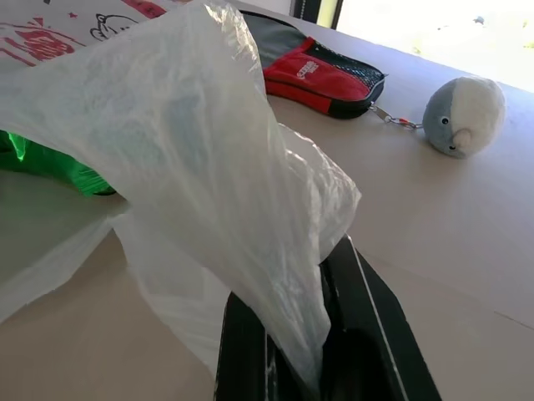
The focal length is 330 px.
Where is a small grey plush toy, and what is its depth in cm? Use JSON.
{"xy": [463, 113], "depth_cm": 31.4}
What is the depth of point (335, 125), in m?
0.360
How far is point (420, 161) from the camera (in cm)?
33.0
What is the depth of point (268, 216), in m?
0.064
